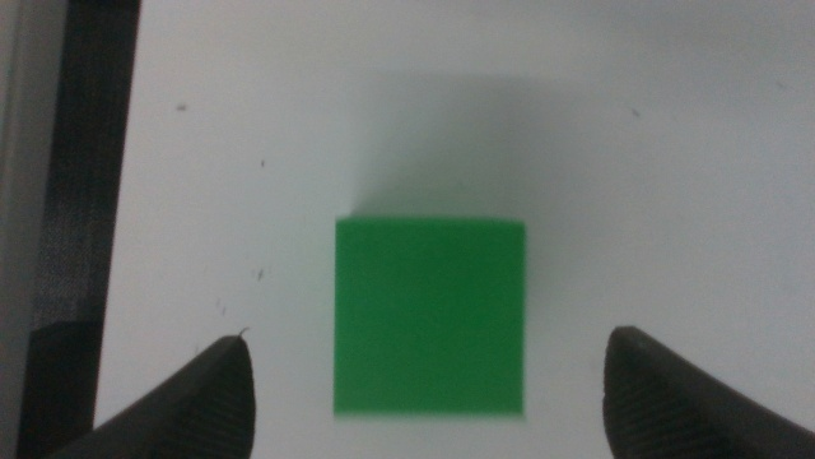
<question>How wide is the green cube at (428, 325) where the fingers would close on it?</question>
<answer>Close to 5.1cm.</answer>
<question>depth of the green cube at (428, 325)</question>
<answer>Roughly 15.0cm.</answer>
